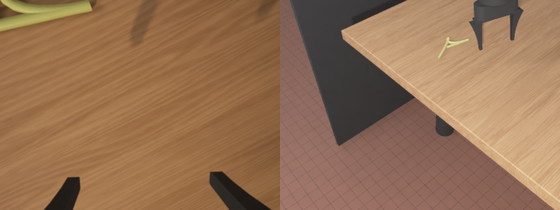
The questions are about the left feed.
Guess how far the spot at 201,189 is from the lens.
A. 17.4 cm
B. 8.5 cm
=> A
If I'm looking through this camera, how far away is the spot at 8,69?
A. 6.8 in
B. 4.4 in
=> B
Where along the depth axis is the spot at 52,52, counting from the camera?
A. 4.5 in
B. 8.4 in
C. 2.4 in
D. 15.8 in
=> A
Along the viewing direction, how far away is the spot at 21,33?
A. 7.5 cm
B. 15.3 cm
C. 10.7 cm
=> C
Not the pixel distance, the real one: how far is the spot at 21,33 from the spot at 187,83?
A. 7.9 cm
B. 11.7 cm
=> B
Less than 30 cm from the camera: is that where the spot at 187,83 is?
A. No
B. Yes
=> B
